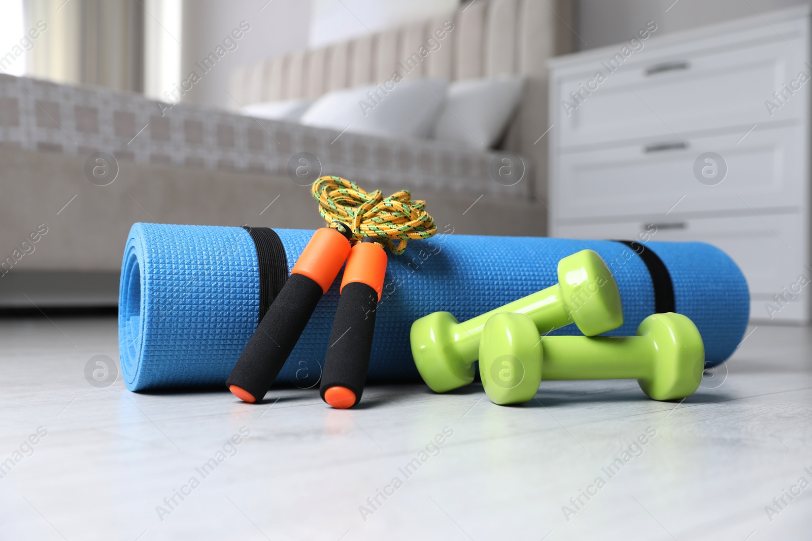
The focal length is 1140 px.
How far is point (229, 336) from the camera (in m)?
1.005
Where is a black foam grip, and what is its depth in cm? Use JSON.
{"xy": [351, 340], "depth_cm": 95.1}
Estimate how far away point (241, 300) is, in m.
1.009
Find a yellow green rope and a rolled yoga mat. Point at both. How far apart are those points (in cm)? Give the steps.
Yellow green rope: at (373, 212), depth ≈ 103.2 cm
Rolled yoga mat: at (430, 277), depth ≈ 106.8 cm
Offset in the image plane ≈ 8.0 cm
Depth offset = 106.8 − 103.2 = 3.6 cm
Distance = √(offset in the image plane² + depth offset²) = √(8.0² + 3.6²) = 8.8 cm
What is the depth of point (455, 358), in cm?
99.9
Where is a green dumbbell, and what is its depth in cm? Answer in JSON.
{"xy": [589, 358], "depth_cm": 95.7}
